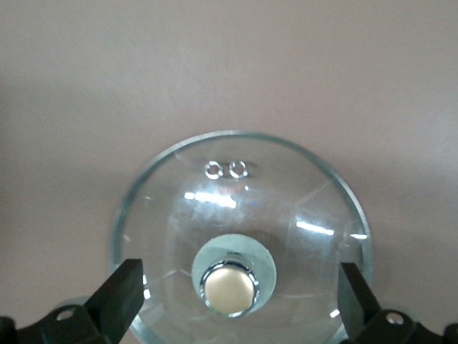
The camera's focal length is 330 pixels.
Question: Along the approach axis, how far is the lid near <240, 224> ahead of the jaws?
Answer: About 14.3 cm.

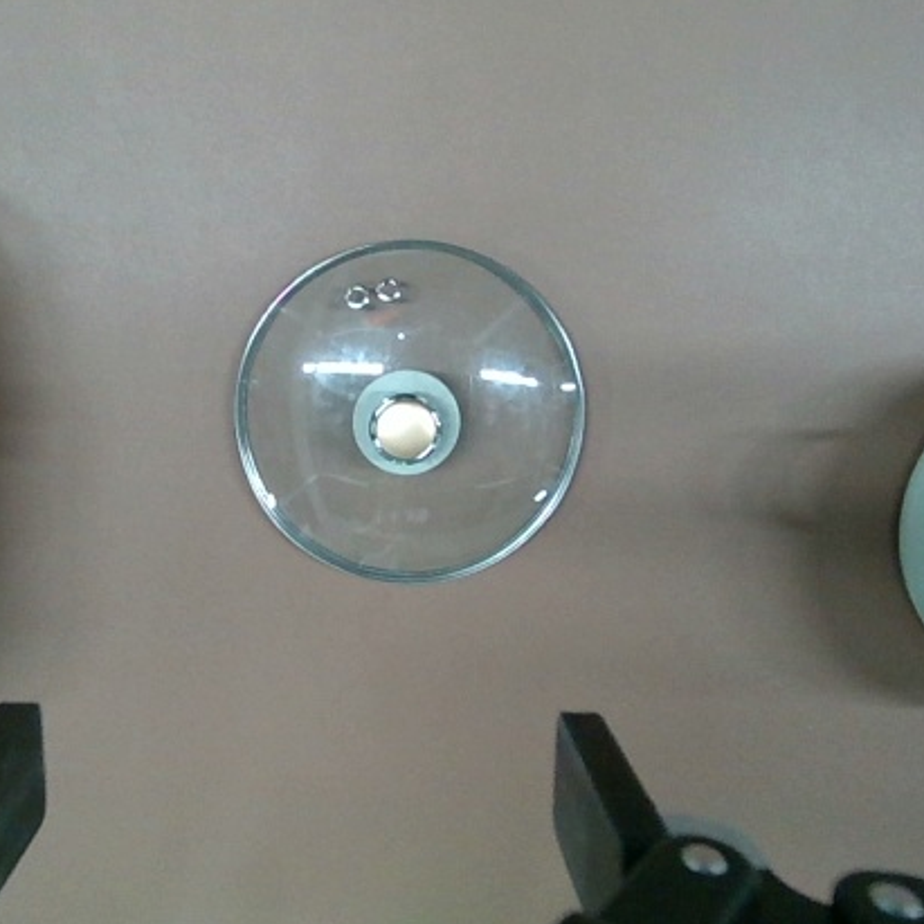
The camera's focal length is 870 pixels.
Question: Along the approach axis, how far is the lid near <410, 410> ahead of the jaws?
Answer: About 39.0 cm.

